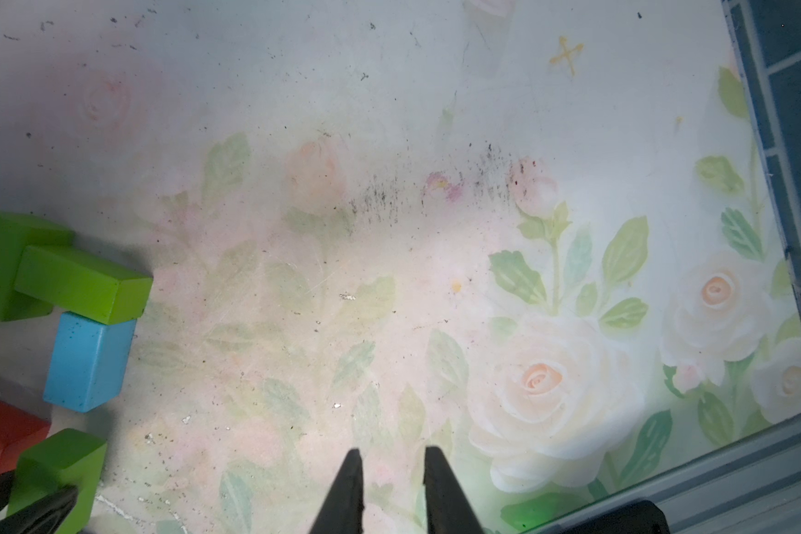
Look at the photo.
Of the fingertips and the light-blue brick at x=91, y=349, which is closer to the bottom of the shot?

The fingertips.

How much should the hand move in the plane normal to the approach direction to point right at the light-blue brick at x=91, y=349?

Left: 19.5 centimeters, then down: 4.1 centimeters.

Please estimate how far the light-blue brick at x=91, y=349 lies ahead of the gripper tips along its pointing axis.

Approximately 9.9 centimeters.

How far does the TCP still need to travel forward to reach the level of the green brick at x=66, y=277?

Approximately 11.4 centimeters.

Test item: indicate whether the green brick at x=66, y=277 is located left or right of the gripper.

Left.

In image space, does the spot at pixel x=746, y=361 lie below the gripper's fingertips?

No.

